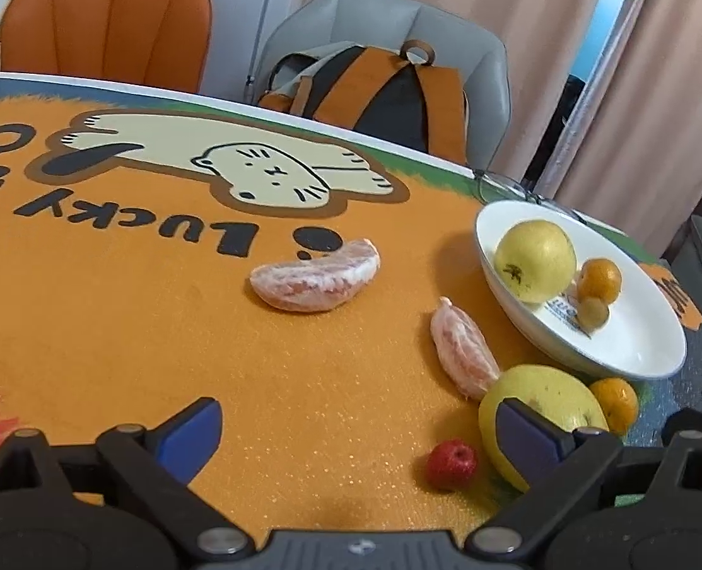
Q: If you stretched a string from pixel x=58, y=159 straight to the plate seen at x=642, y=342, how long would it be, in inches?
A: 20.2 in.
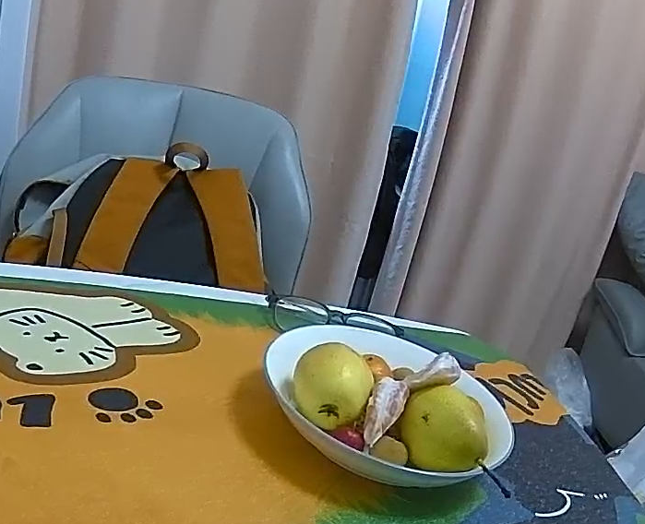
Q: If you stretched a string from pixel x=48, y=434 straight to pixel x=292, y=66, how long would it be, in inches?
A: 57.2 in.
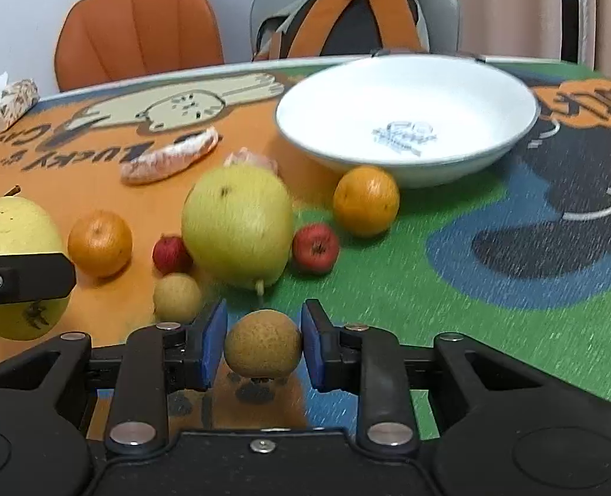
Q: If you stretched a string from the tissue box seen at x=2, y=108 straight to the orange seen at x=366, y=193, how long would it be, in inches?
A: 25.6 in.
